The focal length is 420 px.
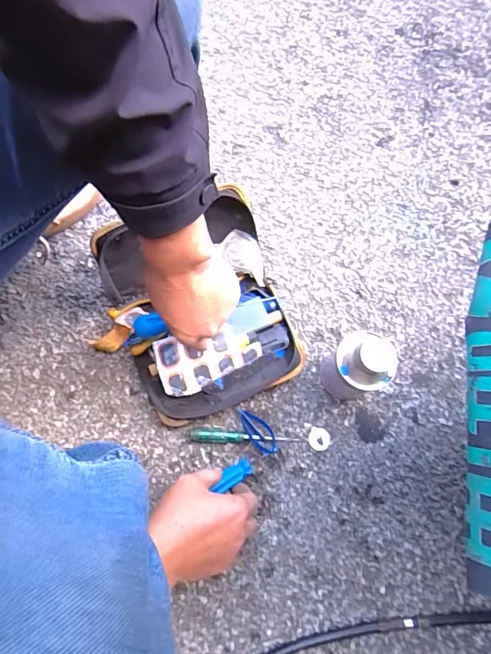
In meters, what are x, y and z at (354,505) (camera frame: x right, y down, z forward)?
(0.130, 0.215, 0.499)

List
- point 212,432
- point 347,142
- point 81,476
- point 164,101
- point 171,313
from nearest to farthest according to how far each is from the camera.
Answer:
point 81,476 → point 164,101 → point 171,313 → point 212,432 → point 347,142

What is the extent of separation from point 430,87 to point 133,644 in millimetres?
809

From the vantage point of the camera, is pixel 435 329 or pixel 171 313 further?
pixel 435 329

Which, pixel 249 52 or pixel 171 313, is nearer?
pixel 171 313

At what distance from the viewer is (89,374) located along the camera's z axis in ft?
1.75

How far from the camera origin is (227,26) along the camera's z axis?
708 millimetres

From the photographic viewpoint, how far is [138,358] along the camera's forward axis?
533 millimetres

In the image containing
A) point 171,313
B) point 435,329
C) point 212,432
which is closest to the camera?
point 171,313

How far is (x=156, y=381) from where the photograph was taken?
518mm

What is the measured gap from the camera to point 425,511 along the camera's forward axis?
0.50 m

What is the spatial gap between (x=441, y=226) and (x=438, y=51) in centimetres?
33.4

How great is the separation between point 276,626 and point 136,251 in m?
0.46

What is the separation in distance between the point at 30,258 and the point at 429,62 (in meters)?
0.71

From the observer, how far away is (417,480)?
1.671ft

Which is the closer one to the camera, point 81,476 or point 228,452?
point 81,476

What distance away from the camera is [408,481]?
1.668ft

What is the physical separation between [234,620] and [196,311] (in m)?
0.35

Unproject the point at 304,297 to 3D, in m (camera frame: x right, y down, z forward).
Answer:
(0.082, -0.040, 0.575)

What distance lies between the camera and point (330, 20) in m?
0.72

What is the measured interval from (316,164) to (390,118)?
0.15m

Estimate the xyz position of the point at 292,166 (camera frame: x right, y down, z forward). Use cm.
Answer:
(7.3, -24.6, 63.7)

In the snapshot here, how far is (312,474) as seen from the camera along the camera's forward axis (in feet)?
1.67
